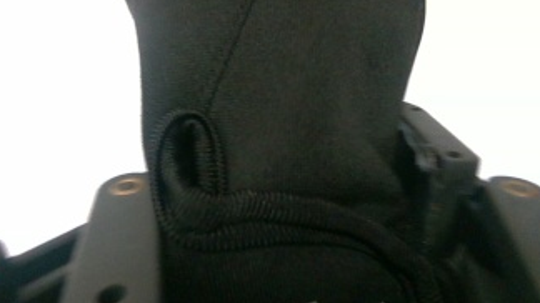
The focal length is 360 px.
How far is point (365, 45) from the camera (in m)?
0.078
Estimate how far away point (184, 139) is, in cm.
7.2
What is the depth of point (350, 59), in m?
0.077
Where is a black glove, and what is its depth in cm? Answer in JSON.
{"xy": [279, 19], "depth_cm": 7.1}
